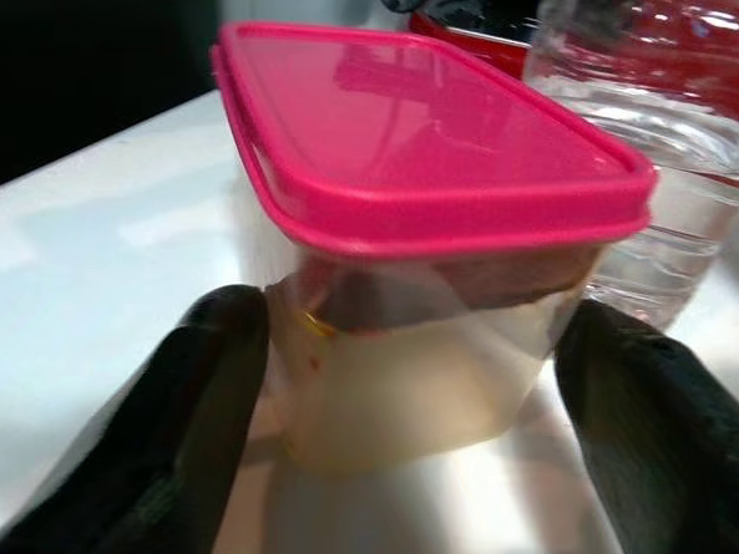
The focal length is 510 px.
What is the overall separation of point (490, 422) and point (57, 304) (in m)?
0.110

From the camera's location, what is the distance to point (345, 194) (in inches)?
2.52

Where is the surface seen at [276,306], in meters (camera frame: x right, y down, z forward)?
(-0.018, 0.006, 0.095)

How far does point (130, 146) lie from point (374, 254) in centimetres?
17.6

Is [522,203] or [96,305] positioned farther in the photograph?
[96,305]

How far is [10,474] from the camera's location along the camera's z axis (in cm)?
9.3

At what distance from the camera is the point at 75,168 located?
185mm

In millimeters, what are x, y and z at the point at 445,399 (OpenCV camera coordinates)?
(16, 25, 105)

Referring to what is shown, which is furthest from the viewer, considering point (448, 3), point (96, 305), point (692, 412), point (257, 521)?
point (448, 3)

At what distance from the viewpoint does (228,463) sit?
80 mm

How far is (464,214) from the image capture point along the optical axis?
70 mm

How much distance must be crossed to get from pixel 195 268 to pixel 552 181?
0.346 ft

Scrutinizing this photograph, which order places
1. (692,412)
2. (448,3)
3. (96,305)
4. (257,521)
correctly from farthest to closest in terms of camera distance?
(448,3) → (96,305) → (257,521) → (692,412)

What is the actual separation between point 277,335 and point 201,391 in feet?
0.111

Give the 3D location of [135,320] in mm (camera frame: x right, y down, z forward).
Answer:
(-59, 11, 127)

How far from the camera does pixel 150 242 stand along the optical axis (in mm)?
154

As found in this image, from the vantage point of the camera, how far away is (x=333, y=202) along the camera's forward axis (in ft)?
0.211

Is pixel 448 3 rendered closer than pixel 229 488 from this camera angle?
No

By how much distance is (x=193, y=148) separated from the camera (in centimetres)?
21.0

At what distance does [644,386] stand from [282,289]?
58 millimetres

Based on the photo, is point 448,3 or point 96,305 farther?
point 448,3

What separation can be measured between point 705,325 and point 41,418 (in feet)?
0.590

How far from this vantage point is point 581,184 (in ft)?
0.253
